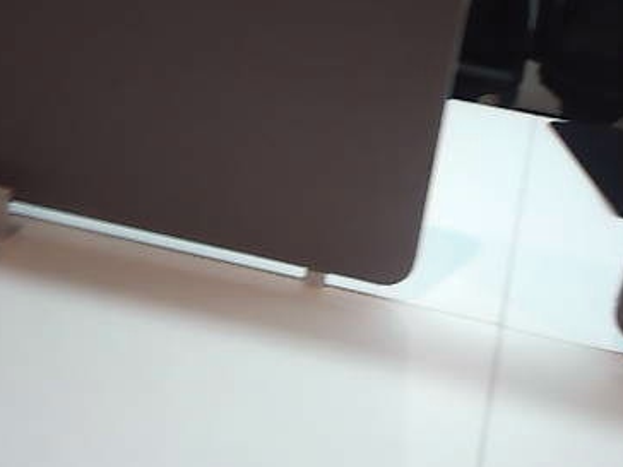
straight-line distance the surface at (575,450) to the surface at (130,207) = 50.1 cm.
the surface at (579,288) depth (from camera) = 86.3 cm.
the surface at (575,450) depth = 62.8 cm.
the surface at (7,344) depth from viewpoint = 69.5 cm.
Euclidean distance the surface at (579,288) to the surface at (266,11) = 46.1 cm.
